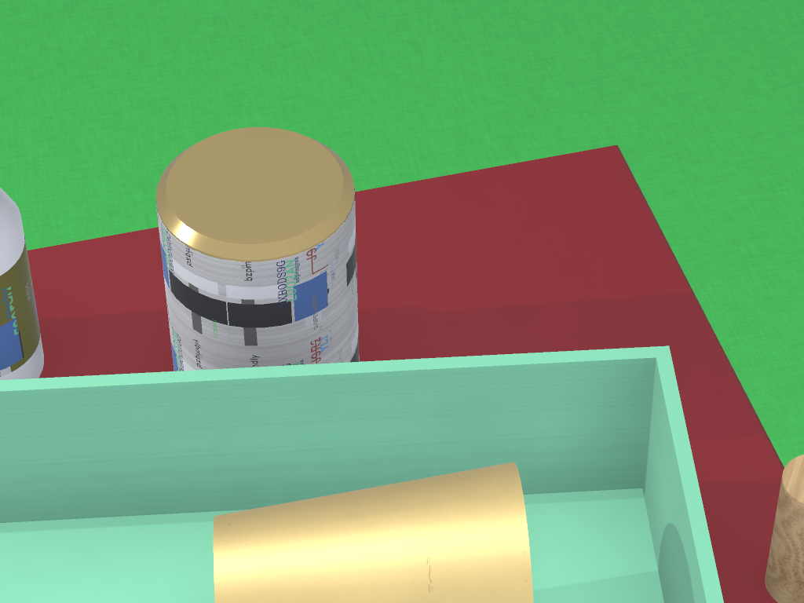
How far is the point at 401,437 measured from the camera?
84.8 centimetres

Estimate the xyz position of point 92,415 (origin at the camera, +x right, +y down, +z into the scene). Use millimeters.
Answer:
(-113, 42, 829)

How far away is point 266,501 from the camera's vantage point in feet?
2.848

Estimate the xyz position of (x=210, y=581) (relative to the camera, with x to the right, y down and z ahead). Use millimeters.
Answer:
(-71, 104, 846)

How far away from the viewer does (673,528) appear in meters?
0.808

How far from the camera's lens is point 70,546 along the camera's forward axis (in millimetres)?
858

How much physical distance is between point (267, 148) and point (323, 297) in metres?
0.061

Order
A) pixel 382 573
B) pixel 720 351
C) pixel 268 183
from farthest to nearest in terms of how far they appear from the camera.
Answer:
1. pixel 720 351
2. pixel 268 183
3. pixel 382 573

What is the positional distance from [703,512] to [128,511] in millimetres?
227

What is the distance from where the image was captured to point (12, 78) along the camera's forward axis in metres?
2.544

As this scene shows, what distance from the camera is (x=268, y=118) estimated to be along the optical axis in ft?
8.176

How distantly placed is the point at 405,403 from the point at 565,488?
8.1cm

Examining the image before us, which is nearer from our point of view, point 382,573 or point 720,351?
point 382,573

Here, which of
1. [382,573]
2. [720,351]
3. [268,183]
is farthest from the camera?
[720,351]

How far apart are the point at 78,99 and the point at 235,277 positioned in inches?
68.13

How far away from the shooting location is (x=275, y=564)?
75.5 centimetres

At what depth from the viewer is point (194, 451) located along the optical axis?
845 millimetres

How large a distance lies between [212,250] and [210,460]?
0.083 m

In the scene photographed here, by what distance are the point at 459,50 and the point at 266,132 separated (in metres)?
1.730

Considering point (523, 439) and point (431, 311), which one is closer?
point (523, 439)

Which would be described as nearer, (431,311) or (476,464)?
(476,464)

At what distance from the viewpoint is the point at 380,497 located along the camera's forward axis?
77.2 cm

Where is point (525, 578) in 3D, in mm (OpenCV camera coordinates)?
(41, 91, 745)
